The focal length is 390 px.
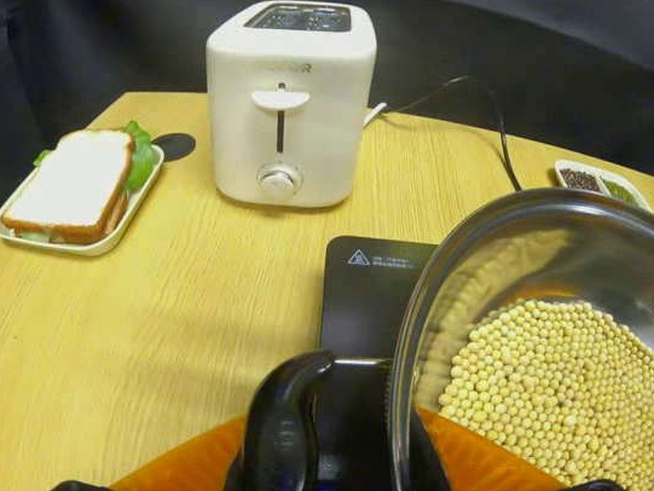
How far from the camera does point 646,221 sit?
0.589ft

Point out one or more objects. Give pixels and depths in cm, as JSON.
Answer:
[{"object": "wooden table", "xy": [85, 358], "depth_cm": 20.2}, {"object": "sandwich", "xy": [74, 183], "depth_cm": 25.6}, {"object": "divided dish", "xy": [598, 179], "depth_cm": 41.2}, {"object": "white toaster", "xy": [287, 102], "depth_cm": 23.5}, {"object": "black induction cooktop", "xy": [369, 277], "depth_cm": 22.5}, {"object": "small white tray", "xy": [100, 237], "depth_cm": 24.7}]

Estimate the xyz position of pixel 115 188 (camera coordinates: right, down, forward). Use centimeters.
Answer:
(-16.4, -5.1, 26.4)

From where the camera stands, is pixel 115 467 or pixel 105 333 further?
pixel 105 333

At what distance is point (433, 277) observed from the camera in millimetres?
136

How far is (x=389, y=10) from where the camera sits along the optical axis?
41.7 cm

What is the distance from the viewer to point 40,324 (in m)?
0.210

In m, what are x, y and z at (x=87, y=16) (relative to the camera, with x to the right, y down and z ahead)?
(-0.361, -0.385, 0.391)

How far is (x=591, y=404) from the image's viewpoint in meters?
0.164

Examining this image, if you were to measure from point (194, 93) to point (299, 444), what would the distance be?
1.622 ft

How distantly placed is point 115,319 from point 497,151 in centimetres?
45.7

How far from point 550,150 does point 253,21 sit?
43.2cm

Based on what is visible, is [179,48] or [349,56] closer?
[349,56]

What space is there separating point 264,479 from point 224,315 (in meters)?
0.161

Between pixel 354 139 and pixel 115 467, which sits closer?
pixel 115 467

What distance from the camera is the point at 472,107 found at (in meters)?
0.520

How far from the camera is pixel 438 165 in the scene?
1.303 feet

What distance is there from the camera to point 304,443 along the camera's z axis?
0.329 feet
